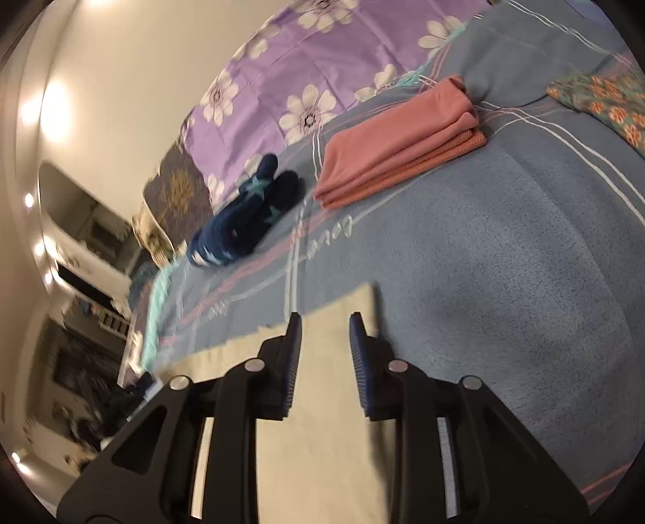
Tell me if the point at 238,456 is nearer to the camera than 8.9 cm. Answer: Yes
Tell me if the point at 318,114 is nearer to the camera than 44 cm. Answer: No
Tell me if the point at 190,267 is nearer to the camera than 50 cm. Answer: No
